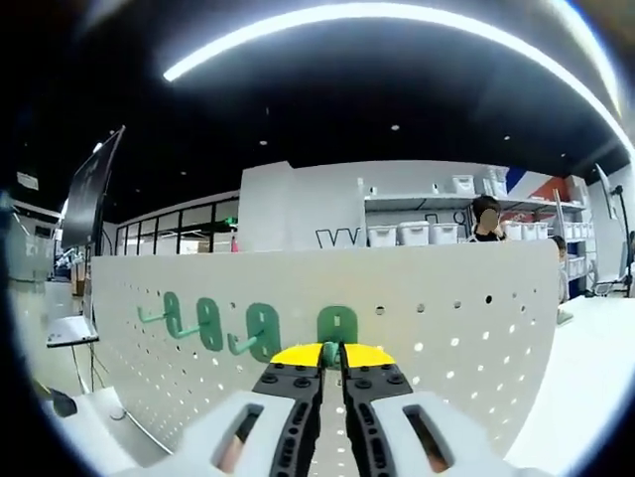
does the camera sit more than 0.68 ft from the plate at pixel column 445, row 327
Return a boolean.
false
Is pixel column 426, row 209 or is pixel column 414, row 339 the farther one from the camera? Tell me briefly.
I'd go with pixel column 426, row 209.
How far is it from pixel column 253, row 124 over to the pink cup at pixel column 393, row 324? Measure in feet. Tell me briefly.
There isn't a pink cup in this view.
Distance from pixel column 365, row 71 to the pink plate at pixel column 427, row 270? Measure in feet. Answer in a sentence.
This image doesn't seem to have a pink plate in it.
Taking depth into account, what's the distance between pixel column 395, row 238 and pixel column 294, row 219? Measure in feet. Tell me briefly.
It comes to 4.6 ft.
